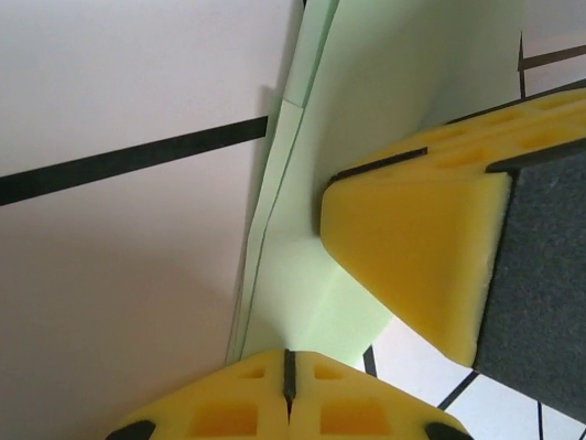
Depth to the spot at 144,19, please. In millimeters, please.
~71 mm
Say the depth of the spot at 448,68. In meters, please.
~0.127 m
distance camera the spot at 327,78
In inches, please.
~3.8 in
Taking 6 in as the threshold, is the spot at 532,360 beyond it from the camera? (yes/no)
no
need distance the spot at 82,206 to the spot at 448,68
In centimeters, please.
~10.7 cm
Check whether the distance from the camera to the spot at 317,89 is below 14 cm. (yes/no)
yes
